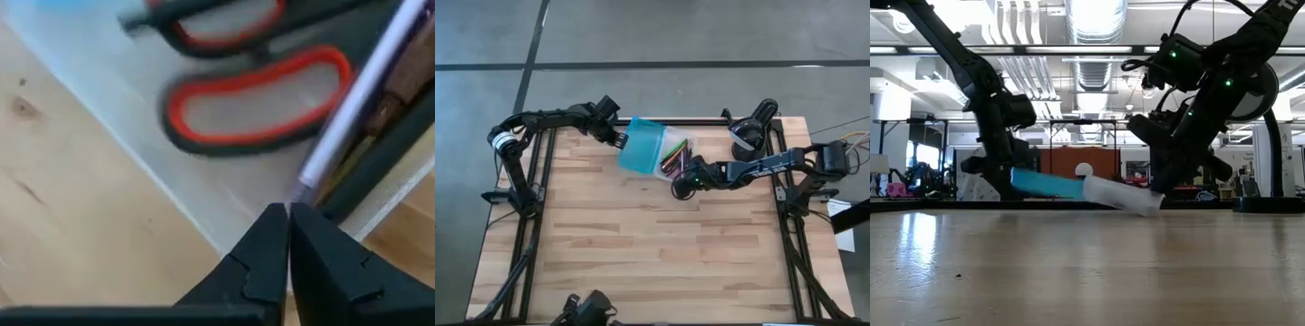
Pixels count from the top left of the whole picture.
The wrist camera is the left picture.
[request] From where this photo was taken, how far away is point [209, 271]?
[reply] 150 mm
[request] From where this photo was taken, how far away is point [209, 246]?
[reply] 152 mm
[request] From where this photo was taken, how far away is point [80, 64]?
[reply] 194 mm
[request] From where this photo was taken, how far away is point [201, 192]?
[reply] 158 mm
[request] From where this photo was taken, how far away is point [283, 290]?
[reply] 63 mm
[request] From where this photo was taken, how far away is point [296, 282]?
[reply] 92 mm
